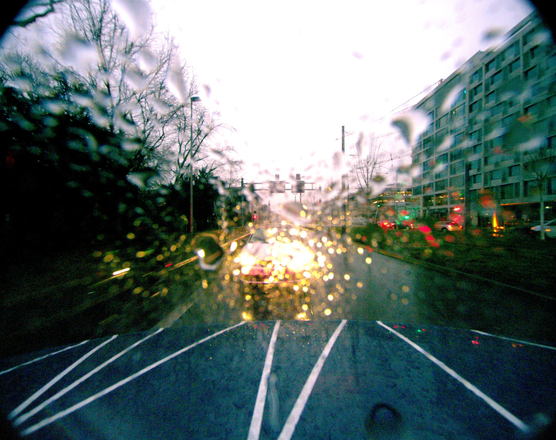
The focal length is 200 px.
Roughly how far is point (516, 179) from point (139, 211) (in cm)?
4978

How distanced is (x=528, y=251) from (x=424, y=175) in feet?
182

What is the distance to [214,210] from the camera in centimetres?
2052

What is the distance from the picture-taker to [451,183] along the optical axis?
45245 mm

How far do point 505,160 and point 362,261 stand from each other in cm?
4489

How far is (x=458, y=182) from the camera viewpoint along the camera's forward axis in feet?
143

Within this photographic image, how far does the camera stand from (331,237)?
55.7ft

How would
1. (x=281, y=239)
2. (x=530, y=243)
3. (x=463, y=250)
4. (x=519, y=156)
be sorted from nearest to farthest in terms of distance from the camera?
(x=281, y=239) → (x=463, y=250) → (x=530, y=243) → (x=519, y=156)

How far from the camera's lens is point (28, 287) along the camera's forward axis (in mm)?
3597

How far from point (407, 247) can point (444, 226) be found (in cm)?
1770

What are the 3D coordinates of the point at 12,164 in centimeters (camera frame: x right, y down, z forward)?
(-653, -141, 479)

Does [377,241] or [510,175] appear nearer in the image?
[377,241]

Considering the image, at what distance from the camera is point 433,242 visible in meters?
11.9

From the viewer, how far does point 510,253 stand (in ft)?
26.7

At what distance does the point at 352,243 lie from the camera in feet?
39.6

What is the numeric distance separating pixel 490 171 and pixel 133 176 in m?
52.4

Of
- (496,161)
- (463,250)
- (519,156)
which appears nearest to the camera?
(463,250)

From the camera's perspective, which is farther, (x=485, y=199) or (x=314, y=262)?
(x=485, y=199)

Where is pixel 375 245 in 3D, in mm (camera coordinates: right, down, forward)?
(5473, 1303, 11106)

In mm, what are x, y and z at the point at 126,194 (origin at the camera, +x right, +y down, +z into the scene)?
(-6990, -1288, 8956)

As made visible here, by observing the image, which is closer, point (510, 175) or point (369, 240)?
point (369, 240)

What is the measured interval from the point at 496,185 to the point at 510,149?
588cm

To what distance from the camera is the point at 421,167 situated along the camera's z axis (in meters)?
54.8
